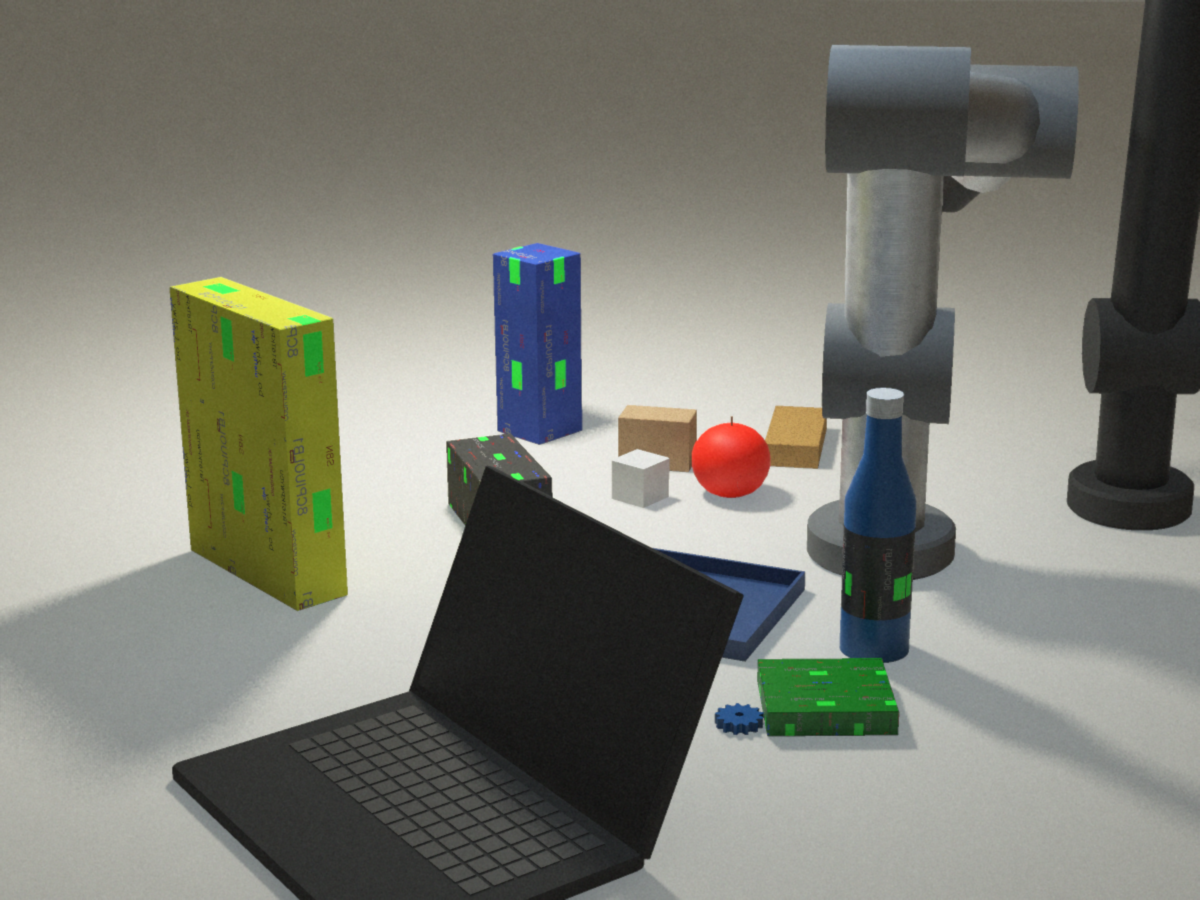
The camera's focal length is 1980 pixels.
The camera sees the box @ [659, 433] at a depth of 2.1 m.
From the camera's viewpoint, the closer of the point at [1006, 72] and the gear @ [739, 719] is the gear @ [739, 719].
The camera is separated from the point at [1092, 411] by 2.3 m.
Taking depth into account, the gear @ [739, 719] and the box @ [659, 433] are 0.6 m apart.
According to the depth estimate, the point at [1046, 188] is 3.5 m from the camera.
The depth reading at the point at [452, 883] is 1.3 m.
